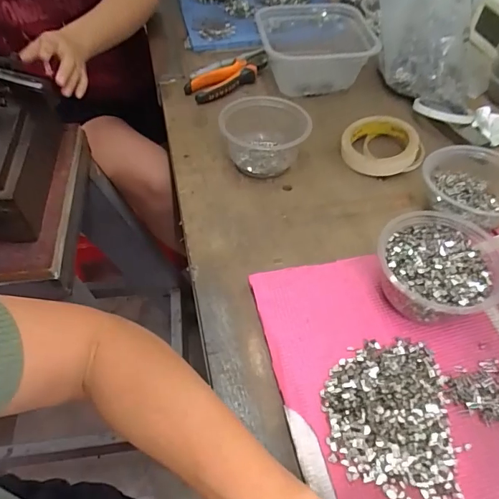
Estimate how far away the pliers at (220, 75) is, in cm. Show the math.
Edges: (185, 94), (267, 60)
Real size parallel to the image plane: about 14.3 cm
Size in pixels = sqrt((267 - 185)^2 + (94 - 60)^2) = 89 px
Focal length: about 430 px
Distance = focal length * real size / size in pixels = 430 * 14.3 / 89 = 69.1 cm
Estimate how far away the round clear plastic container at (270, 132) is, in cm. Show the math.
Edges: (219, 127), (312, 127)
Real size parallel to the image plane: about 12.3 cm
Size in pixels = 312 - 219 = 93 px
Distance = focal length * real size / size in pixels = 430 * 12.3 / 93 = 56.9 cm
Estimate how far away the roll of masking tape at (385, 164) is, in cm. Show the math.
Edges: (340, 147), (423, 147)
Real size parallel to the image plane: about 11.3 cm
Size in pixels = 423 - 340 = 83 px
Distance = focal length * real size / size in pixels = 430 * 11.3 / 83 = 58.5 cm
